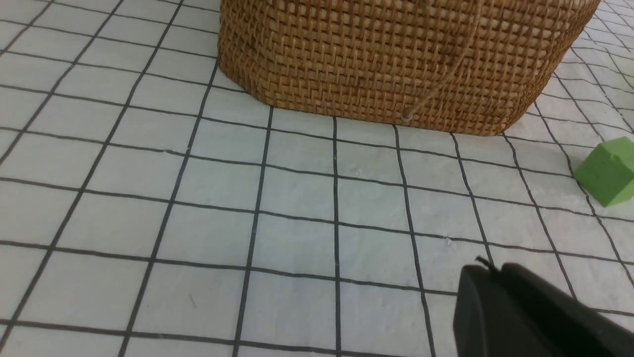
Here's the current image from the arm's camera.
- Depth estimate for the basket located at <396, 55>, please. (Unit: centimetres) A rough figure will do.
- 31 cm
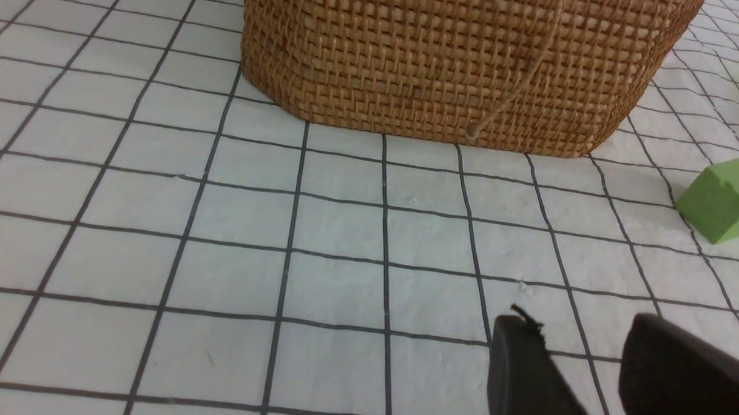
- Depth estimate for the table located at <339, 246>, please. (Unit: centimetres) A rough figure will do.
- 27 cm
